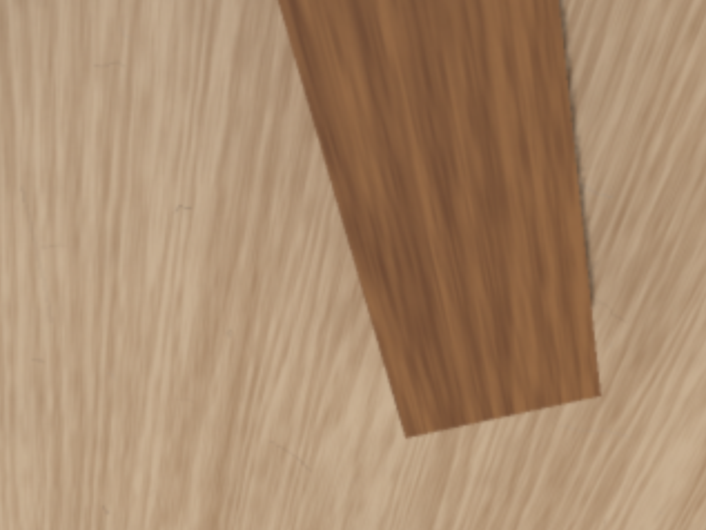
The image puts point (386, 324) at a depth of 17.2 cm.
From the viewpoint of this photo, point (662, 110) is 17.0 cm away.
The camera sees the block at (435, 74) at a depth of 14.2 cm.
